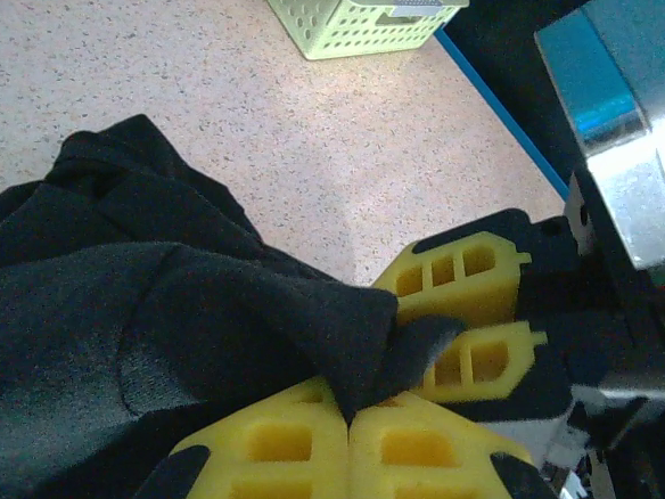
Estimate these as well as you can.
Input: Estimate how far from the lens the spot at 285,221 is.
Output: 35.3 centimetres from the camera.
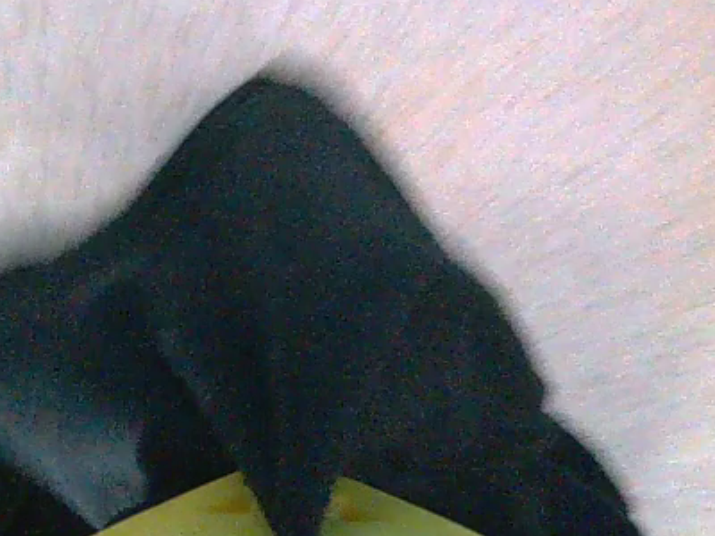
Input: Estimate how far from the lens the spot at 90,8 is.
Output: 23.5 centimetres from the camera.
